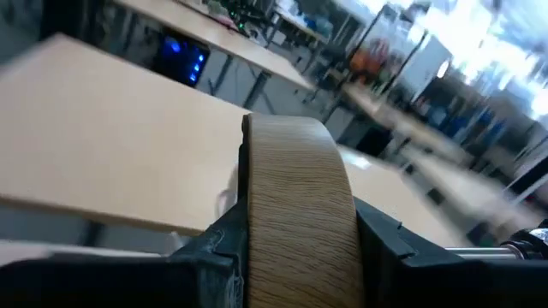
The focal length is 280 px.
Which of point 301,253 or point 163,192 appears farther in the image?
point 163,192

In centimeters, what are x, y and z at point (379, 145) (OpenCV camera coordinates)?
(125.1, -13.7, 333.7)

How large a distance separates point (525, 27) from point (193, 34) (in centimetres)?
435.8

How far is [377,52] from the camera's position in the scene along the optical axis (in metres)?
4.06

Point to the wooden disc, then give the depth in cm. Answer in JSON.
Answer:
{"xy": [294, 205], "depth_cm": 8.7}

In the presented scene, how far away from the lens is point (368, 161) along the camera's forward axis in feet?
5.19

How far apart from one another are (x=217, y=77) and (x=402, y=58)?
2648 millimetres

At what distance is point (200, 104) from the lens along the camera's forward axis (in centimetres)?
103.6

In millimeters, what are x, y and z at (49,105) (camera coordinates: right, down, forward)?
(-529, -119, 641)

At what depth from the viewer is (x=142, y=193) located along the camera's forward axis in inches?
22.84

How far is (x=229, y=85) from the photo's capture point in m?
3.35

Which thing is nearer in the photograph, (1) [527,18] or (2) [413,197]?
(2) [413,197]

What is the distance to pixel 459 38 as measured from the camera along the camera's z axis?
3909 millimetres

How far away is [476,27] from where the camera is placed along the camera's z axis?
12.554 feet

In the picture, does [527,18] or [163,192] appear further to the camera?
[527,18]

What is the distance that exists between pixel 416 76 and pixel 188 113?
3896mm

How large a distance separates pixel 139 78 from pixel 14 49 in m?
1.91

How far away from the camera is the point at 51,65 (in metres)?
0.77
